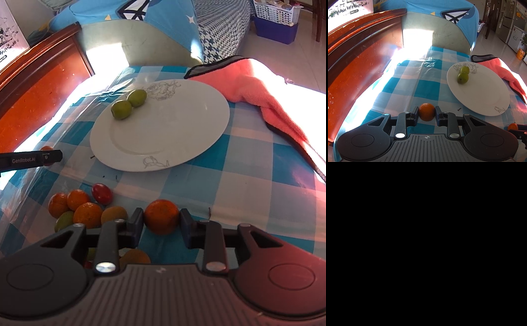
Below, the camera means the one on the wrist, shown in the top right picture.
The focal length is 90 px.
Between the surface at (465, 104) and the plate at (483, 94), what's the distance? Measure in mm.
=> ~80 mm
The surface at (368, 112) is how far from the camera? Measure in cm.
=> ~17.3 cm
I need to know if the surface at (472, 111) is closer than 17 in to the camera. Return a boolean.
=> true
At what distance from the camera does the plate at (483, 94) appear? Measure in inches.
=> ~8.4 in
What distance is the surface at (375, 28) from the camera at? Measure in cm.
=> ~18.0 cm
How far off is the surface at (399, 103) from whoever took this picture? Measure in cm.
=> ~19.7 cm
